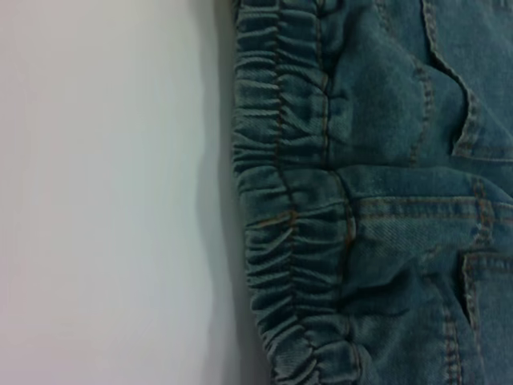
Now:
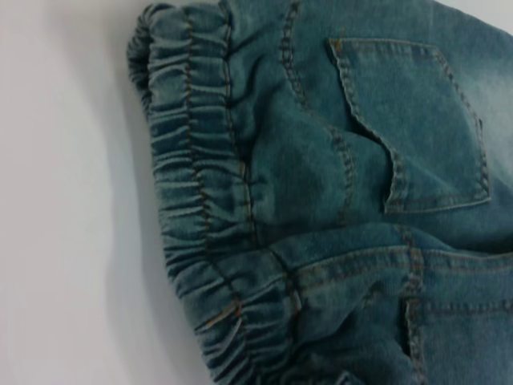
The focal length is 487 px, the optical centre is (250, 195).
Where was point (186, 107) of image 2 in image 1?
[278, 8]
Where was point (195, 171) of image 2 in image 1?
[276, 74]
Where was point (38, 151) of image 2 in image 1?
[128, 28]
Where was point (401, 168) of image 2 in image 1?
[476, 110]
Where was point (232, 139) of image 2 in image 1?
[318, 49]
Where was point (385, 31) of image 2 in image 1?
out of view
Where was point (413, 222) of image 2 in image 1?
[478, 170]
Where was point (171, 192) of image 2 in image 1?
[250, 91]
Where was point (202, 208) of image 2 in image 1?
[278, 112]
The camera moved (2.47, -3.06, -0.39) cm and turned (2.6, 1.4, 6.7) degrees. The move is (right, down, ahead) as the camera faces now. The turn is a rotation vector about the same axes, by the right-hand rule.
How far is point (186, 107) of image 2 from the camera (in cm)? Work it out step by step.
Match in image 1: (278, 8)
Lens distortion: small
Without the rotation = (278, 8) rotated by (-2.6, -1.4, -6.7) degrees = (245, 32)
Disparity in y = 32 - 107 = -75 px
Pixels from centre = 32 - 195 = -163 px
Depth = (focal length * move down - pixels from centre * move ahead) / disparity = (487 * (-3.06) - (-163) * (-0.39)) / (-75) = (-1490.22 - 63.57) / (-75) = -1553.79 / (-75) = 20.7 cm
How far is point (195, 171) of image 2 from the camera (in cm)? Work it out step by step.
Match in image 1: (276, 74)
Lens distortion: small
Without the rotation = (276, 74) rotated by (-2.6, -1.4, -6.7) degrees = (251, 96)
Disparity in y = 96 - 171 = -75 px
Pixels from centre = 96 - 195 = -99 px
Depth = (focal length * move down - pixels from centre * move ahead) / disparity = (487 * (-3.06) - (-99) * (-0.39)) / (-75) = (-1490.22 - 38.61) / (-75) = -1528.83 / (-75) = 20.4 cm
